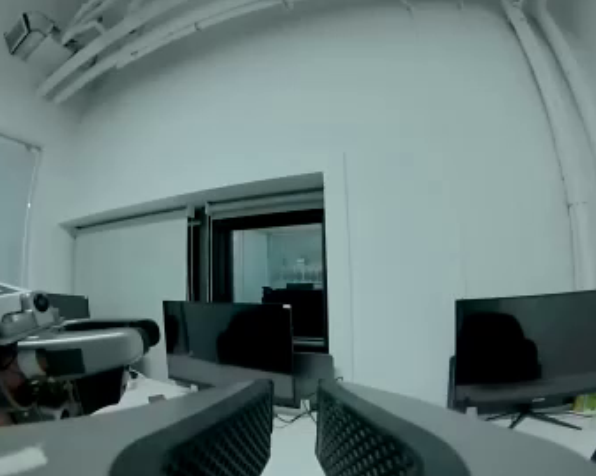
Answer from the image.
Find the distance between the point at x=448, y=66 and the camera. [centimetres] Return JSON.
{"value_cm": 111.9}
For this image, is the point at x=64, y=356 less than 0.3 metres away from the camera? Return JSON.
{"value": true}
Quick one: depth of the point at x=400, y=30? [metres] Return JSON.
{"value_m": 1.219}
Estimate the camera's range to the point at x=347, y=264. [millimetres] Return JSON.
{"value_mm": 1093}
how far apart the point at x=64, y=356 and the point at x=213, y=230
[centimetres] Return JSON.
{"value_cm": 144.2}
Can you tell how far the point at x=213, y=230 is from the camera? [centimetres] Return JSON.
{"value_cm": 154.6}
